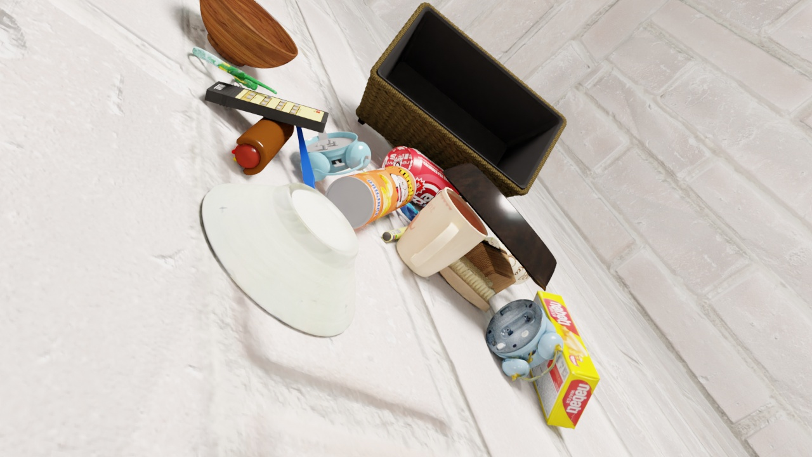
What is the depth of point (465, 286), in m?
0.849
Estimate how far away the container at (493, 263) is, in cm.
95.3
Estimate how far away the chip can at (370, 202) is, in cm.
77.0
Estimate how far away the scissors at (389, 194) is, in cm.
89.5
